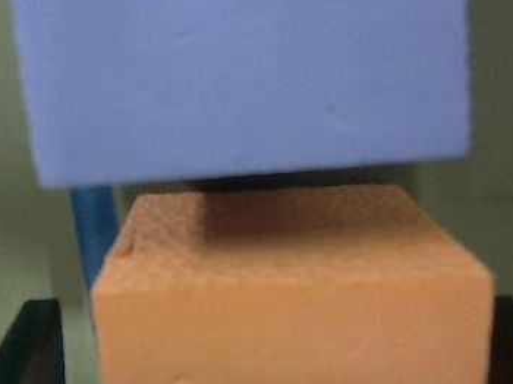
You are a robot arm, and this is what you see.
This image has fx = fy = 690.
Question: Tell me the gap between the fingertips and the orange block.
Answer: 6.0 cm from the fingertips.

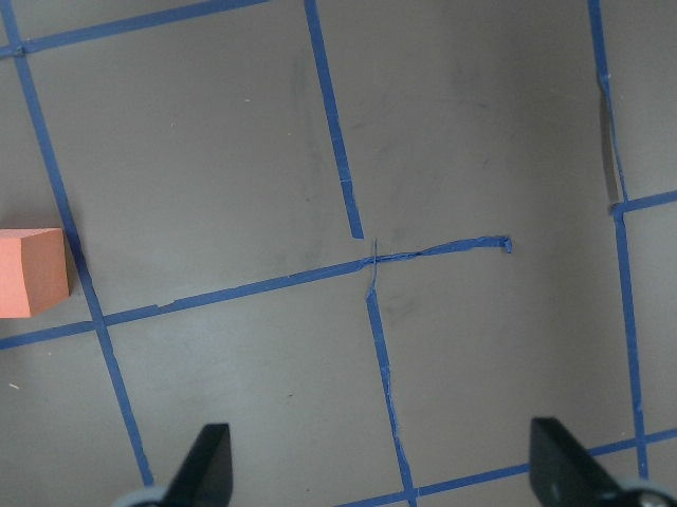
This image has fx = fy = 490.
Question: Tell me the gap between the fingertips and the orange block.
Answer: 33.7 cm from the fingertips.

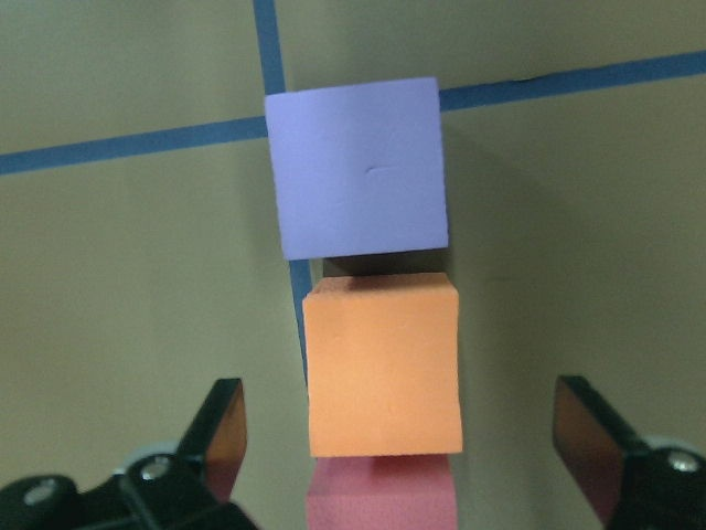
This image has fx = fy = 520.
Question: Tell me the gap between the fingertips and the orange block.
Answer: 3.5 cm from the fingertips.

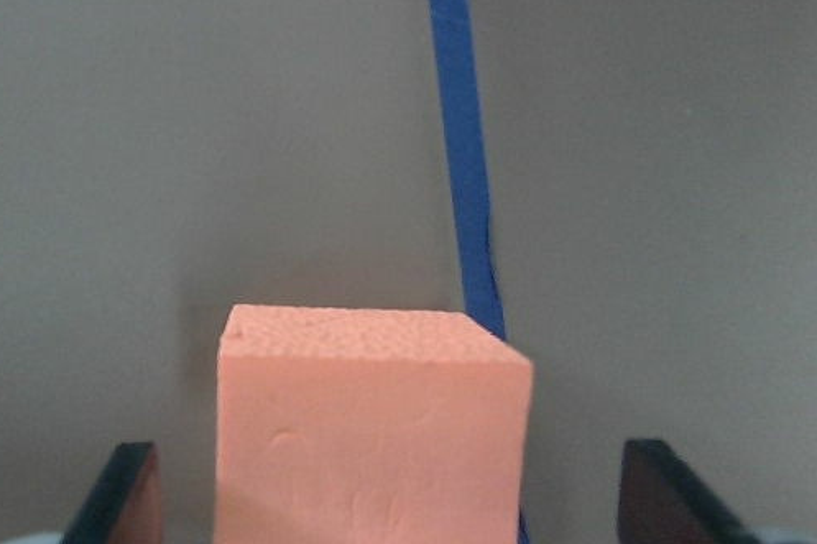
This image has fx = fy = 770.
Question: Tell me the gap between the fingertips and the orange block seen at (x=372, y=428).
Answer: 2.2 cm from the fingertips.

